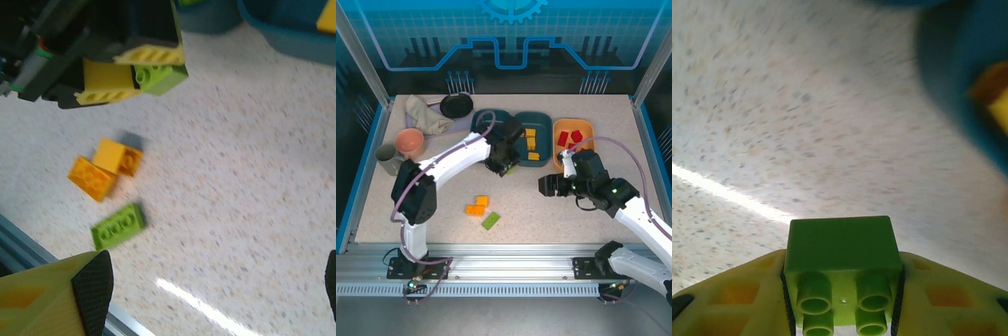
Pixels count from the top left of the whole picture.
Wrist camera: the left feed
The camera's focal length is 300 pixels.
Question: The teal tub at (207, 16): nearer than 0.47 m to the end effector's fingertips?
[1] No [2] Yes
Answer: [2]

